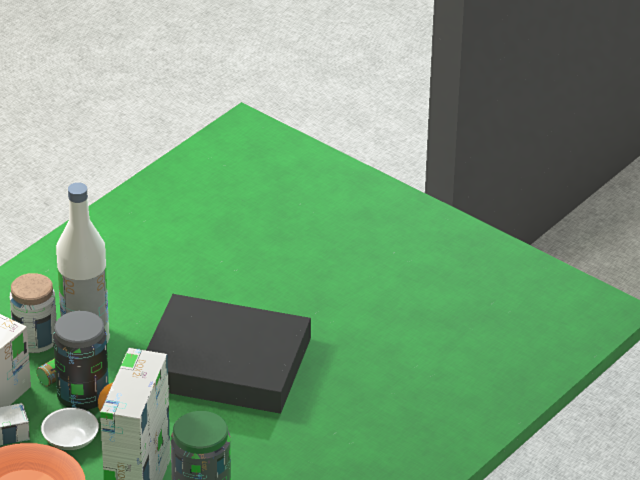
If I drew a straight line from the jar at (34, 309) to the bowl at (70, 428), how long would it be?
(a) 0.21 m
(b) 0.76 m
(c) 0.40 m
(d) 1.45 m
a
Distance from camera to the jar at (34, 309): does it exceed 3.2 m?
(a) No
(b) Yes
b
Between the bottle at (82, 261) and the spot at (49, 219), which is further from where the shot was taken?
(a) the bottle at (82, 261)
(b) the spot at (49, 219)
b
